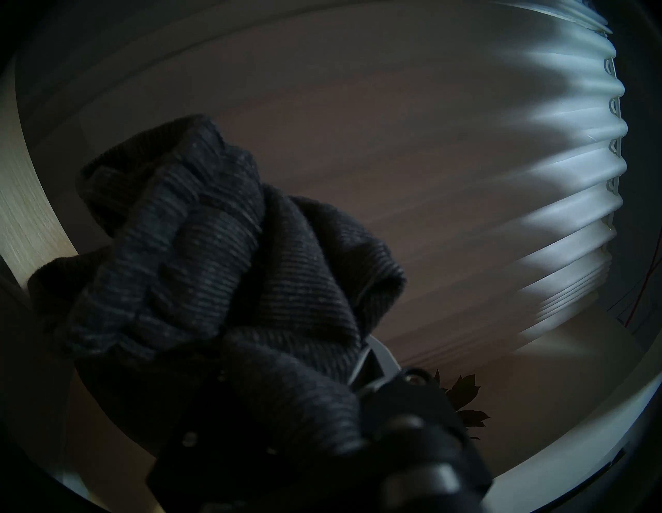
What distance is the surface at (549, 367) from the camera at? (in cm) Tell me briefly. Approximately 131 cm.
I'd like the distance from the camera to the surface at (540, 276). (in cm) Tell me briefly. Around 119 cm.
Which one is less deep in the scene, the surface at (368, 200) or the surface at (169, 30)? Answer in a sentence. The surface at (169, 30) is closest.
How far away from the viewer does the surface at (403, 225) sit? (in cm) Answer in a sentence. The camera is 89 cm from the surface at (403, 225).
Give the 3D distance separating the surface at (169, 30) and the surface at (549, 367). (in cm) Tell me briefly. Best guess: 235 cm.
